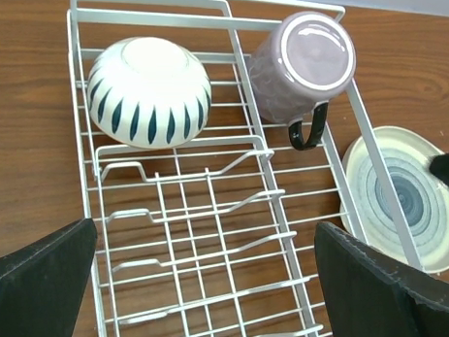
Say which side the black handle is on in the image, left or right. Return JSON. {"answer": "right"}
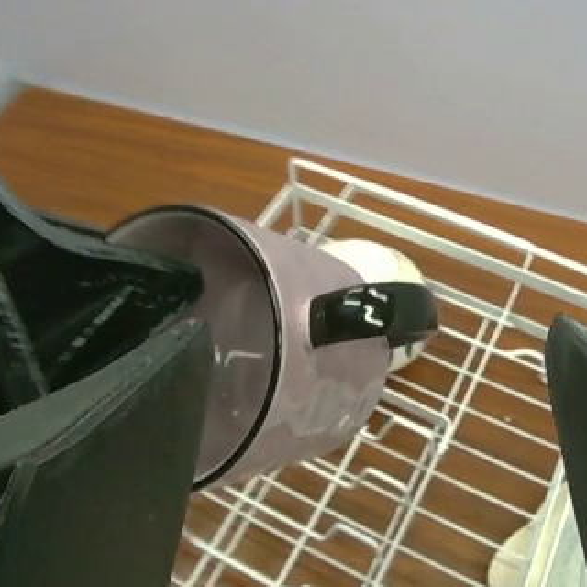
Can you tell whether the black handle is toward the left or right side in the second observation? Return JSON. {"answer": "right"}
